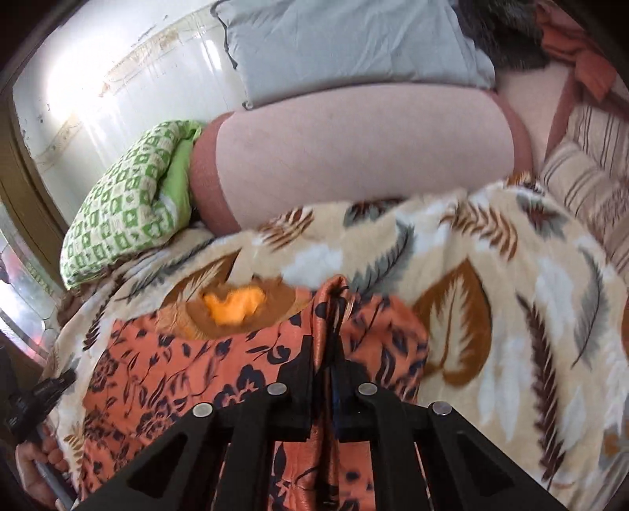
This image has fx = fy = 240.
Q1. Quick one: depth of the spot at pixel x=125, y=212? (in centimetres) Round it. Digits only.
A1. 35

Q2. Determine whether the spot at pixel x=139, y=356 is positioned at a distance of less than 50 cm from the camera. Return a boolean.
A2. True

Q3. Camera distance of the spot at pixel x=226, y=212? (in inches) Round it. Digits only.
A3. 18

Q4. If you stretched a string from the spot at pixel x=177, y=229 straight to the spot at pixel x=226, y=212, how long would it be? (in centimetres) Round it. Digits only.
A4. 11

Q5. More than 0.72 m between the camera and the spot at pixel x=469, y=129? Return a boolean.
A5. False

